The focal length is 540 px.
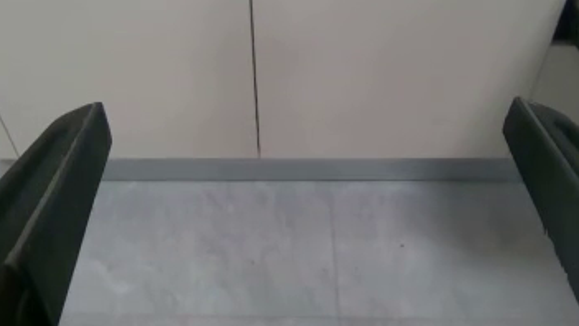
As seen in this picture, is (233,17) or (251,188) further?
(251,188)

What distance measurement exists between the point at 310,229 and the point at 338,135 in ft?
0.57

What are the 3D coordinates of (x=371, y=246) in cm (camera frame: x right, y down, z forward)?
(13.6, 13.7, 90.2)

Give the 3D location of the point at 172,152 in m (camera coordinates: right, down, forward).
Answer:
(-0.196, -0.018, 0.890)

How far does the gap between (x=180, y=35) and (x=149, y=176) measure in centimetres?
35.6

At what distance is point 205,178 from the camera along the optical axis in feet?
3.29

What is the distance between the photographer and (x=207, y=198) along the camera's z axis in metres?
0.98

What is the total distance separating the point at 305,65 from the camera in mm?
764

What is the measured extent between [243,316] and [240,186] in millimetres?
277

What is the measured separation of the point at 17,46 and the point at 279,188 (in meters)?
0.50

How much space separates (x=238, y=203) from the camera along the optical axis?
0.97 meters

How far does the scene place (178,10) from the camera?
0.69m

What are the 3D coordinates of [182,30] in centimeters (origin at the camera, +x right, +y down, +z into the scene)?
(-14.6, -18.1, 71.8)

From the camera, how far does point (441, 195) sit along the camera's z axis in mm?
991

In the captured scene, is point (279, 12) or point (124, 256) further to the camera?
point (124, 256)

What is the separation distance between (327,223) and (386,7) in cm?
39.7

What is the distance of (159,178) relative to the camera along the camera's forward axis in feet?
3.28

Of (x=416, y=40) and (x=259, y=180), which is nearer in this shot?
(x=416, y=40)

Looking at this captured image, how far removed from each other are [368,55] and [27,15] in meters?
0.47

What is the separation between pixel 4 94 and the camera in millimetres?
790

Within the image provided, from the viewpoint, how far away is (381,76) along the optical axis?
782 mm
